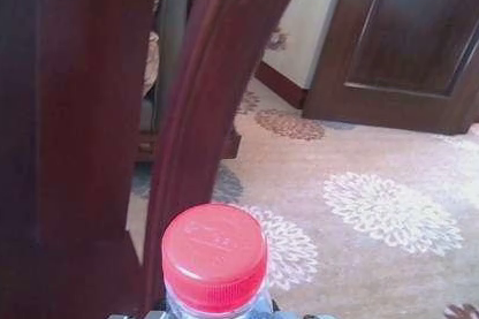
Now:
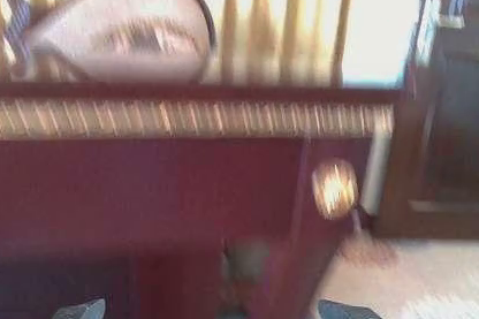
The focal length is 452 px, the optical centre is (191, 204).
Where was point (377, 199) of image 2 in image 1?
[310, 73]
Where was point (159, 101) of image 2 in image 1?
out of view
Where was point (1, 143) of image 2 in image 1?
out of view
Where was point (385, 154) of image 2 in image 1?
[327, 26]
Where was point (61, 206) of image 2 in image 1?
out of view
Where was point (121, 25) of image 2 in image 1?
out of view
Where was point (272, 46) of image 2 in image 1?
out of view
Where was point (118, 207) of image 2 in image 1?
out of view
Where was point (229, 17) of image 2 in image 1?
out of view
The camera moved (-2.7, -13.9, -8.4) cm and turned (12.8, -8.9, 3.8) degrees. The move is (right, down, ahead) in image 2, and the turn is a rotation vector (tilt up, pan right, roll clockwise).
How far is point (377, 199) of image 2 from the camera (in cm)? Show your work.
Match in image 1: (310, 73)
Lens distortion: small
Corrected for the turn = (310, 73) rotated by (-12.8, 8.9, -3.8) degrees = (376, 164)
Shift in y = 164 - 199 = -35 px
Pixels from centre = 164 - 204 = -40 px
Depth = (focal length * move down - pixels from centre * move ahead) / shift = (452 * (-13.9) - (-40) * (-8.4)) / (-35) = (-6282.8 - 336) / (-35) = -6618.8 / (-35) = 189.1 cm
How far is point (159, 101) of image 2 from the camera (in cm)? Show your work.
Match in image 1: out of view, so can't triangulate
Depth: about 42.6 cm
